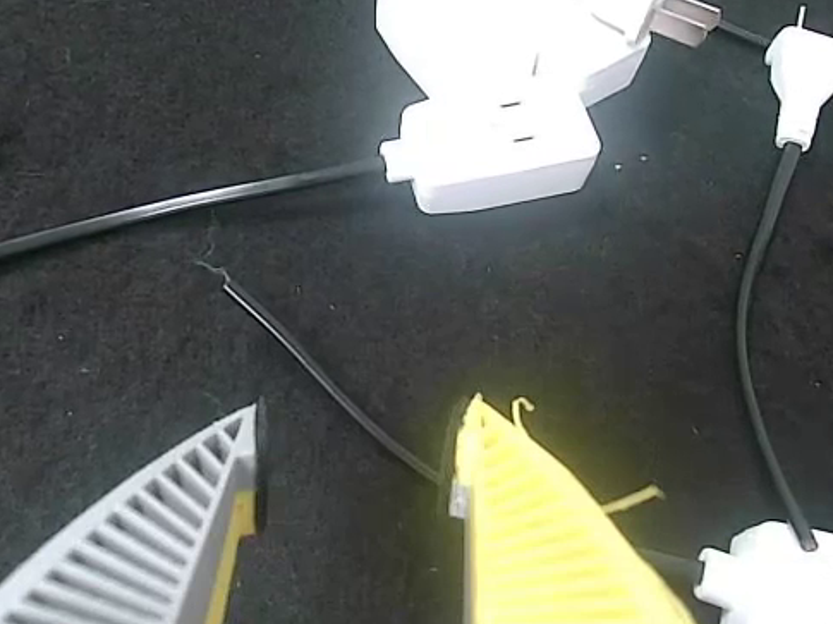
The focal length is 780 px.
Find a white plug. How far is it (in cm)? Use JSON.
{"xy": [809, 62], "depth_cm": 23.7}
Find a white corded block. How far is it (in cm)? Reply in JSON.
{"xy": [820, 617], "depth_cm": 15.9}
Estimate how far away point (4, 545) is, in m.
0.176
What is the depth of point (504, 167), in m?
0.208
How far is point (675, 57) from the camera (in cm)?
24.8
